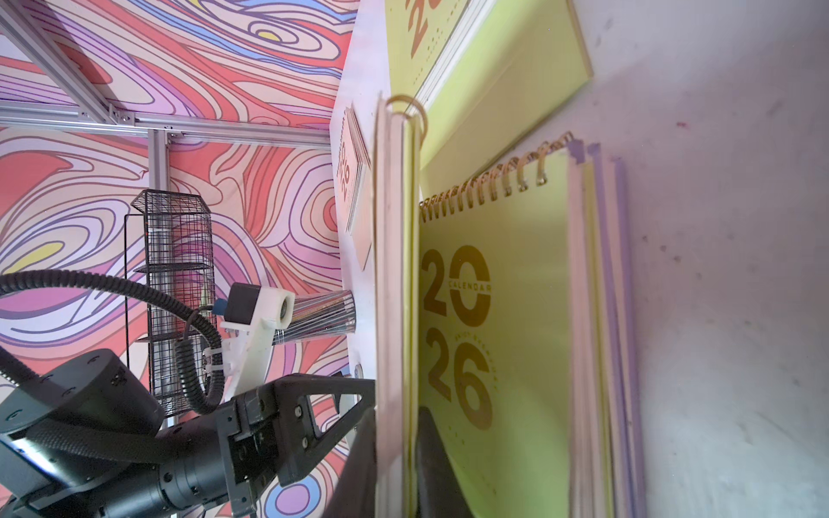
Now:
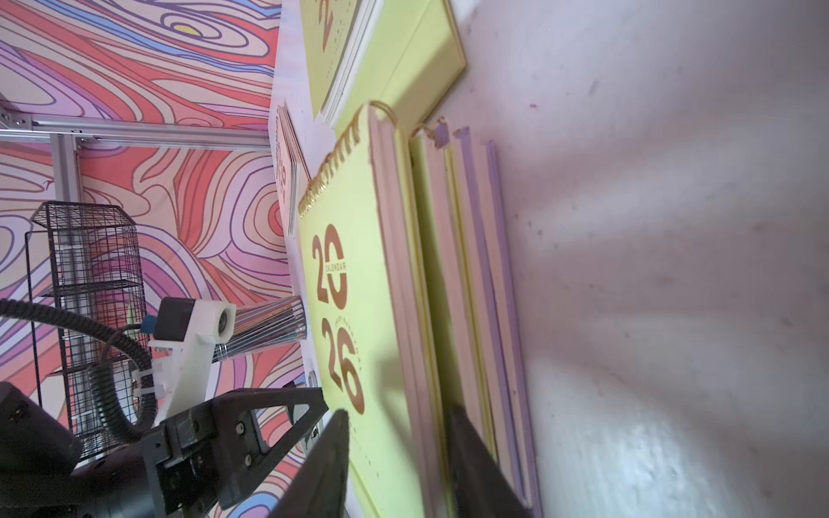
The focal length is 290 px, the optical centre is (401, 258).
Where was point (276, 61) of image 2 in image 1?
[345, 63]
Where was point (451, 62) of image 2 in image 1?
[575, 75]
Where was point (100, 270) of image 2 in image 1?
[180, 252]
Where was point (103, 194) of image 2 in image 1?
[185, 184]
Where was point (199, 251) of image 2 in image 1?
[261, 240]
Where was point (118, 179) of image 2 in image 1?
[198, 171]
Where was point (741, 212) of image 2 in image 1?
out of view
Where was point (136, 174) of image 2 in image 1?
[213, 167]
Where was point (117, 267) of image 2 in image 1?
[193, 250]
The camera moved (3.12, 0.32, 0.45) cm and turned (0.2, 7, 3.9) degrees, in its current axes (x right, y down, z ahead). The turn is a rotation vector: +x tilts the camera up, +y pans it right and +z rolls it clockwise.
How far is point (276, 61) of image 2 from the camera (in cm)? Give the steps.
Same point in image 1: (345, 63)
Lens distortion: small, but non-square pixels can throw off triangulation
Depth by eye ≈ 51.1 cm
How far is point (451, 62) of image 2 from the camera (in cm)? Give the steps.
Same point in image 1: (575, 75)
Lens distortion: small, but non-square pixels can throw off triangulation
Depth by eye ≈ 12.9 cm
